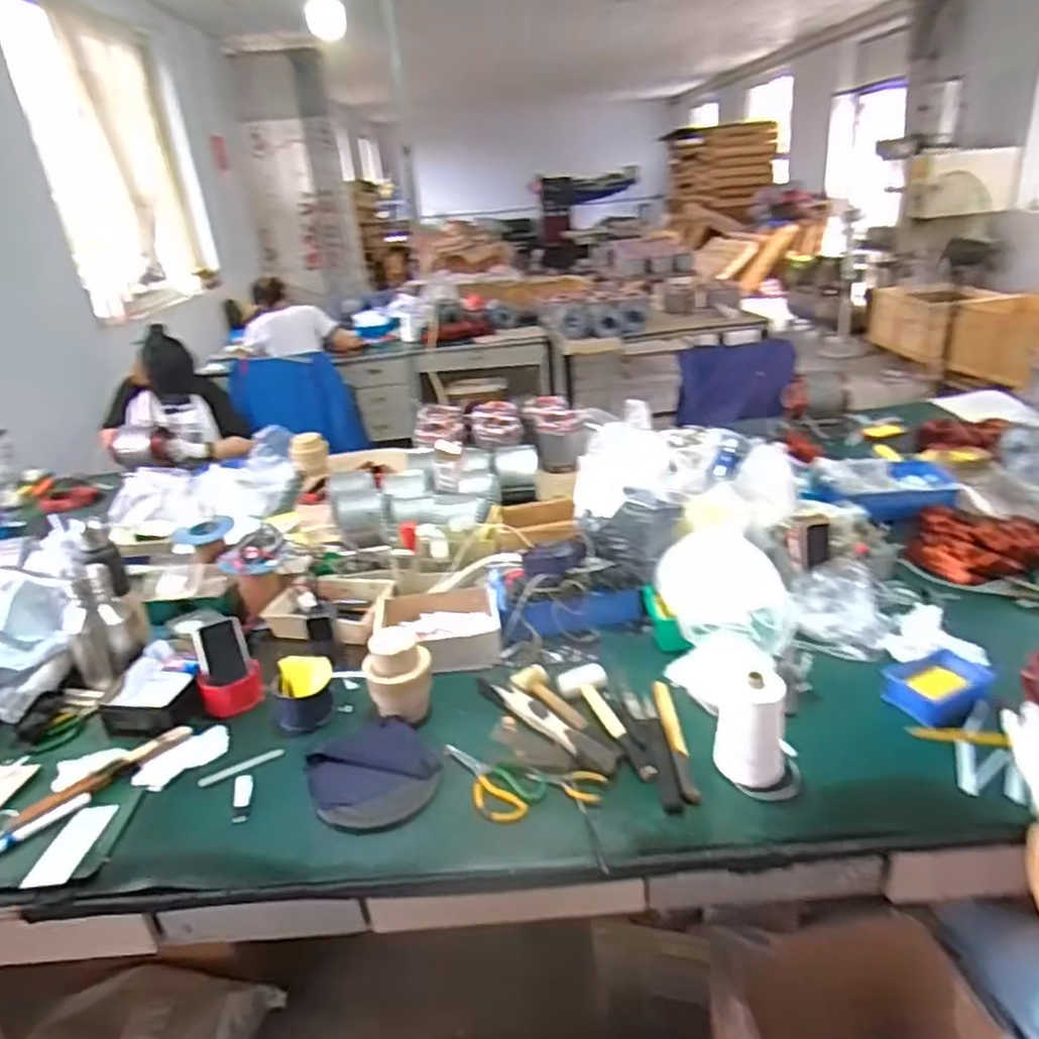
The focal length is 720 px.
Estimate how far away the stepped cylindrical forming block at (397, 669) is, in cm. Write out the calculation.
Endpoints: (398, 626), (398, 719)
True size: about 16.2 cm
Size in pixels = 719 - 626 = 93 px
Depth = focal length * true size / size in pixels = 720 * 16.2 / 93 = 125.4 cm
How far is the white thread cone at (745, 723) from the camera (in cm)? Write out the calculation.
Endpoints: (753, 670), (749, 790)
True size: about 17.6 cm
Size in pixels = sqrt((753 - 749)^2 + (790 - 670)^2) = 120 px
Depth = focal length * true size / size in pixels = 720 * 17.6 / 120 = 105.6 cm
